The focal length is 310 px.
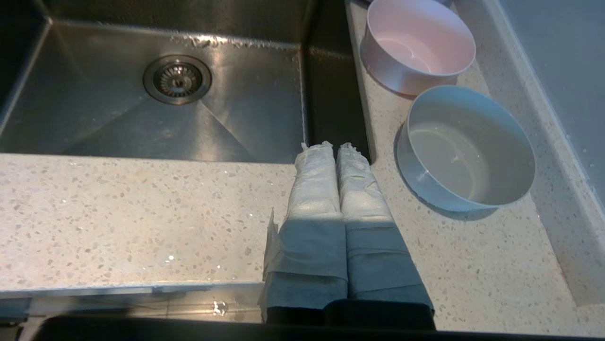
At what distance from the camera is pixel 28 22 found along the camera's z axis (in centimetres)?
52.1

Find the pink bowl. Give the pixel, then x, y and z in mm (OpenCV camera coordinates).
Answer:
[418,45], at (139, -151, 366)

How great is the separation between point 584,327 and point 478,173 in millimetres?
148

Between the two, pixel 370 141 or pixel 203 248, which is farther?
pixel 370 141

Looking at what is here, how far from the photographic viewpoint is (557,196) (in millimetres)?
276

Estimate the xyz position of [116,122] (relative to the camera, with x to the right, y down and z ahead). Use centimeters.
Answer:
(-30.8, -7.9, 49.9)

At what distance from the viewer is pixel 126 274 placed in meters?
0.206

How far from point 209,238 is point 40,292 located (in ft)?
0.356

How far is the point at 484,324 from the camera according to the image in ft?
0.764

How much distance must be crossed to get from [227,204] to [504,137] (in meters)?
0.258

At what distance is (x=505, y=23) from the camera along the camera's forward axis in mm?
361

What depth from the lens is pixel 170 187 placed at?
23.8 cm

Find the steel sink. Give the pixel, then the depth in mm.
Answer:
[117,127], 496 mm

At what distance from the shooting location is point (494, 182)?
279 mm

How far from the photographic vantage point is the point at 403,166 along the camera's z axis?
270 mm

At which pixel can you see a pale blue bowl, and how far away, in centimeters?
(468, 149), 30.6 centimeters

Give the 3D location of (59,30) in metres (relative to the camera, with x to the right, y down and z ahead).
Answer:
(-0.449, -0.259, 0.559)

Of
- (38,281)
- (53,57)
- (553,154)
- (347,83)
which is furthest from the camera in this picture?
(53,57)

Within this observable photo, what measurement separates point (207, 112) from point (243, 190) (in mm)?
336

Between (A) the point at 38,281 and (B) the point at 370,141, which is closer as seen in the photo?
(A) the point at 38,281
